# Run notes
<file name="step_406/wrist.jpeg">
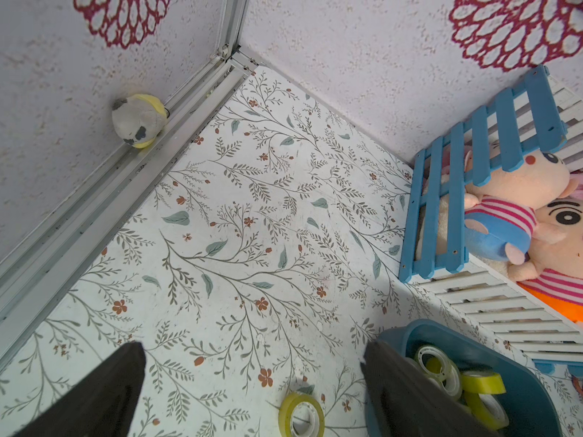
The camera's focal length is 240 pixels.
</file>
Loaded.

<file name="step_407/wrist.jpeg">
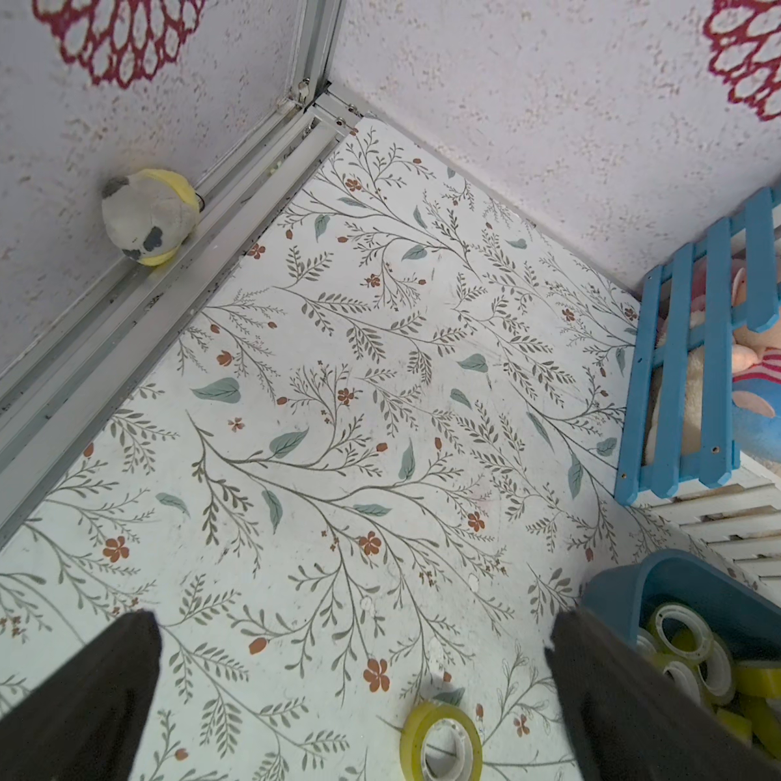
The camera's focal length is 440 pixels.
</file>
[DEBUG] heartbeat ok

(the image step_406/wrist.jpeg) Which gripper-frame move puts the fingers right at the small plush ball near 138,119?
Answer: 161 millimetres left / 49 millimetres up / 279 millimetres forward
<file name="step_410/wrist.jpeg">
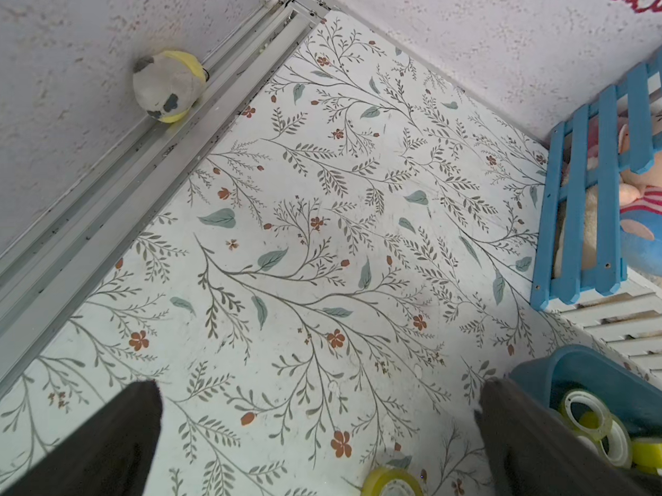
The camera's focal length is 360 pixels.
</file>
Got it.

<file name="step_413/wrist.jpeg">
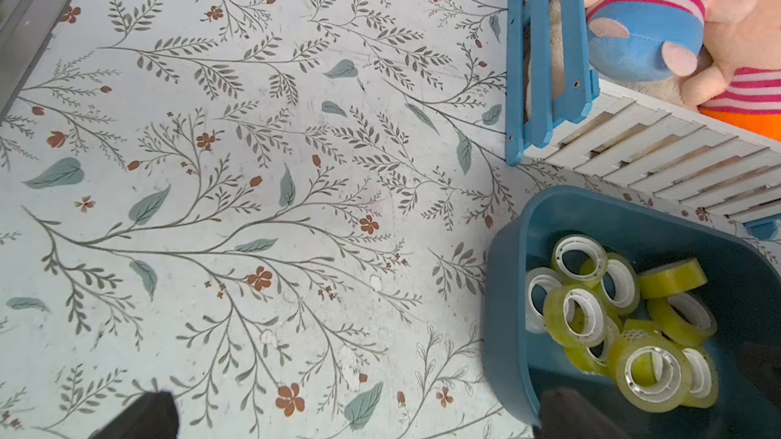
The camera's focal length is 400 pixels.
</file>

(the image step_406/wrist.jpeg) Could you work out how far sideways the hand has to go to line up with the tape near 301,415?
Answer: 45 millimetres right
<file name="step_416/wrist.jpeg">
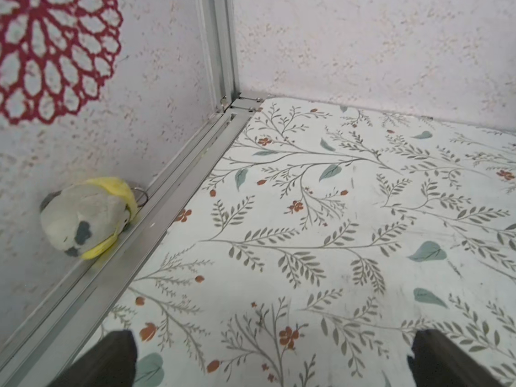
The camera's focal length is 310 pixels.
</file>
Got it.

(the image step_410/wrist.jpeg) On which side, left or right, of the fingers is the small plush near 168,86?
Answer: left
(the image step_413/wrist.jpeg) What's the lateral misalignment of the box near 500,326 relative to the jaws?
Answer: 93 millimetres right
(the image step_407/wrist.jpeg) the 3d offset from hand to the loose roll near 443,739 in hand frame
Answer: 49 millimetres right / 224 millimetres down / 90 millimetres forward
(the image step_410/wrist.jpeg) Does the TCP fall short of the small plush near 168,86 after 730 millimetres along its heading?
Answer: nope
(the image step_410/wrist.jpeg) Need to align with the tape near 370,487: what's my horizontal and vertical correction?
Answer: 31 millimetres right / 221 millimetres down
